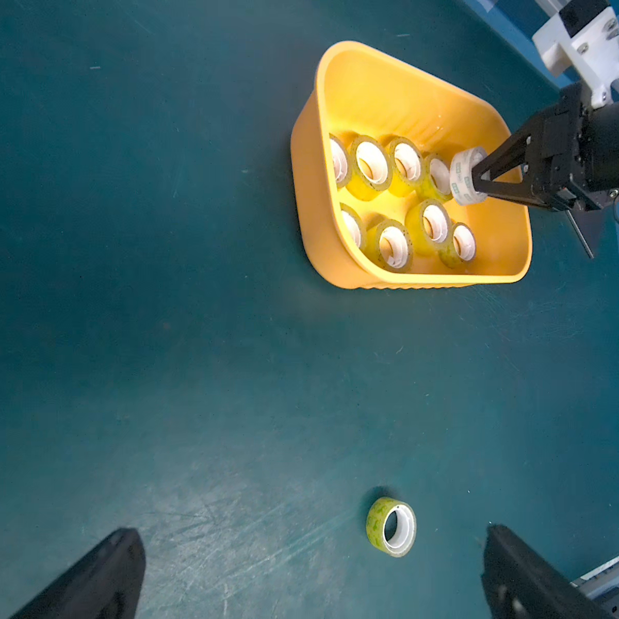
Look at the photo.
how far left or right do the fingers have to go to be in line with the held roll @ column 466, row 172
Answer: 14.5 centimetres to the right.
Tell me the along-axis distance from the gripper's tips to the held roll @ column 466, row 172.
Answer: Approx. 29.5 centimetres.
